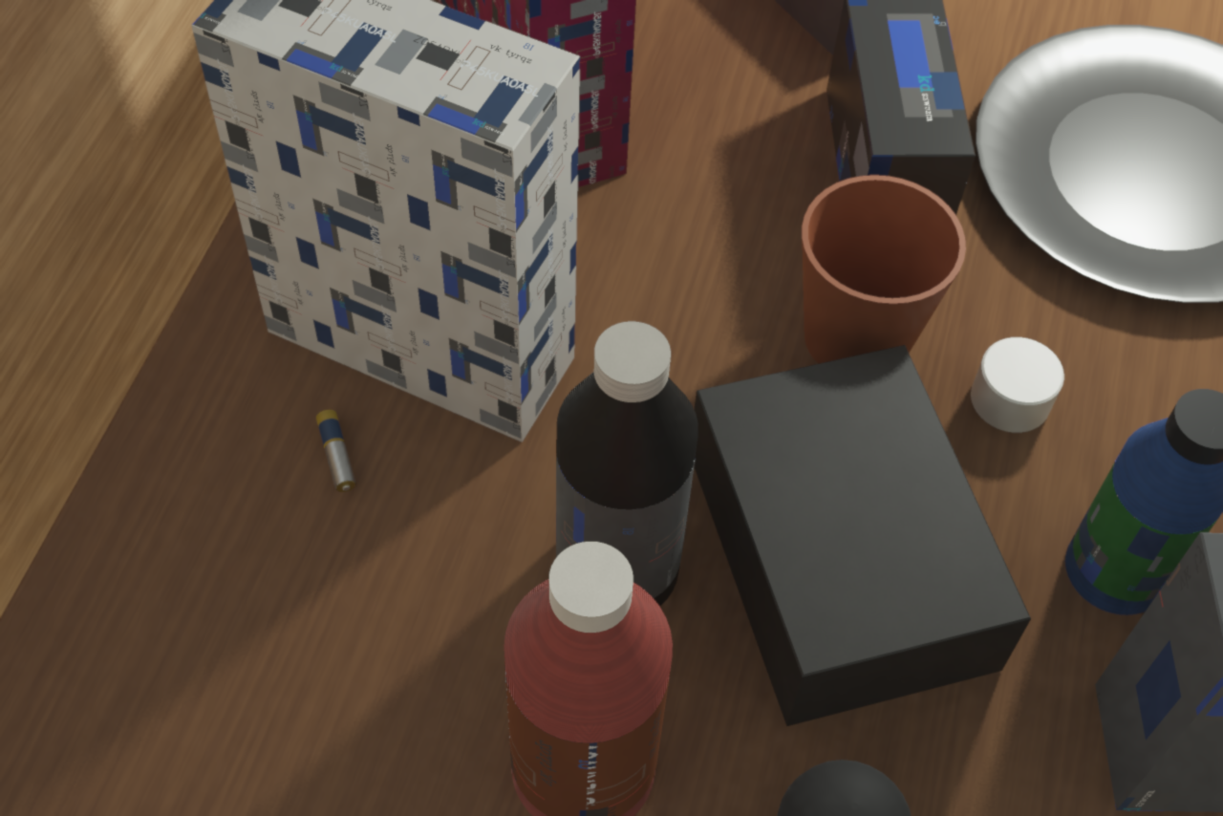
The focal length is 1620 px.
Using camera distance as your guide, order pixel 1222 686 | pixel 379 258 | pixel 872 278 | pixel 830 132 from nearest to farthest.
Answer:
pixel 1222 686, pixel 379 258, pixel 872 278, pixel 830 132

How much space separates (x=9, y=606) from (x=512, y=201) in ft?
1.04

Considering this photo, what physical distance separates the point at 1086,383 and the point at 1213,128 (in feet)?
0.68

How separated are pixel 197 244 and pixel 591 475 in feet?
2.21

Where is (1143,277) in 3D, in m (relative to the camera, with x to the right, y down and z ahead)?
(0.288, -0.071, 0.879)

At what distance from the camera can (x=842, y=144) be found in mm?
917

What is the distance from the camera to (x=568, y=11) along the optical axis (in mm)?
805

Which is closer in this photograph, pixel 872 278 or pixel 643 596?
pixel 643 596

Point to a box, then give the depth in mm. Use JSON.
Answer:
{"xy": [405, 192], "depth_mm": 699}

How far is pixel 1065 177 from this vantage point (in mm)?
930

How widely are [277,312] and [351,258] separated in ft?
0.30

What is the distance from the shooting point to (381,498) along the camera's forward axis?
0.81 metres

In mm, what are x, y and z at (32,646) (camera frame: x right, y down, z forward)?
(-270, 111, 757)

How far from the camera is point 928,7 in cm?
89.7

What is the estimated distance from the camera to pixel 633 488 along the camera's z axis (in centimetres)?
66.9

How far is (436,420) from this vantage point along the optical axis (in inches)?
32.73

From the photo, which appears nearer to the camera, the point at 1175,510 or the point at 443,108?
the point at 443,108

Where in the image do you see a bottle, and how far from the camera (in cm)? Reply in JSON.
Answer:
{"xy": [1151, 506], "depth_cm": 70.6}

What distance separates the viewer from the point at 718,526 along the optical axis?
0.80m
